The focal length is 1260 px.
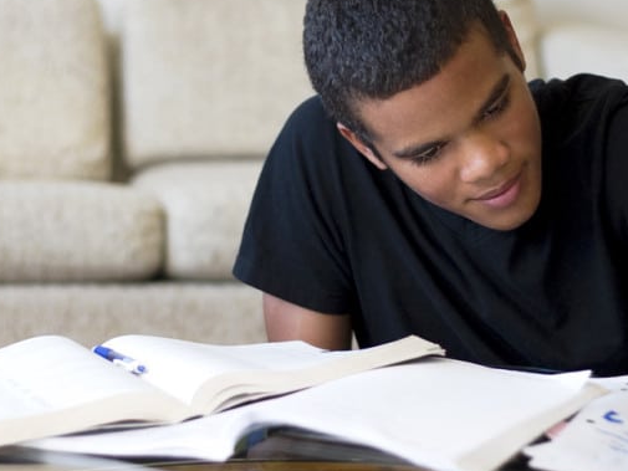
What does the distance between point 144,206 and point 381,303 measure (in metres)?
0.89

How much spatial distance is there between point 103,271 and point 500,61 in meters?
1.15

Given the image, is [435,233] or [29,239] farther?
[29,239]

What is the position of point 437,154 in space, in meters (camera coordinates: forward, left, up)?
(1.00, -0.10, 0.06)

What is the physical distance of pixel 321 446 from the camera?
0.77 metres

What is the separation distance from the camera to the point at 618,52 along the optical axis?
220 cm

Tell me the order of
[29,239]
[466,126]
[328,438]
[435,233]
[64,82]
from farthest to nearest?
1. [64,82]
2. [29,239]
3. [435,233]
4. [466,126]
5. [328,438]

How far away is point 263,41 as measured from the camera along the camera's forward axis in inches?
100

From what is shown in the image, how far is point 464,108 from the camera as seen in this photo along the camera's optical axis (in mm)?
963

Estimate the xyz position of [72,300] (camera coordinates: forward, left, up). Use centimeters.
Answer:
(201, 38, -10)

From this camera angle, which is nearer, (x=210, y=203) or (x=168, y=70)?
(x=210, y=203)

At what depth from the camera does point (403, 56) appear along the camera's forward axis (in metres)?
0.98

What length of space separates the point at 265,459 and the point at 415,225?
462 millimetres

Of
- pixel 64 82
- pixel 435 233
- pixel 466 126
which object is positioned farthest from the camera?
pixel 64 82

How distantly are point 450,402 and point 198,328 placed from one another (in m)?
1.27

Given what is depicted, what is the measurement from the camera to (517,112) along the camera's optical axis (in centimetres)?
99

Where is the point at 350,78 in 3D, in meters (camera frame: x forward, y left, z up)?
(1.03, -0.03, 0.13)

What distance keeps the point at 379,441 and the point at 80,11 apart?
1987 millimetres

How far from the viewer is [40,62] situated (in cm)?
248

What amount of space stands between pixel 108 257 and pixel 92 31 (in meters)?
0.73

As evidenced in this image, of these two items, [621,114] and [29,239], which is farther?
[29,239]

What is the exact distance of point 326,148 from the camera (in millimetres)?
1252

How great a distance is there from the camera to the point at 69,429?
81cm
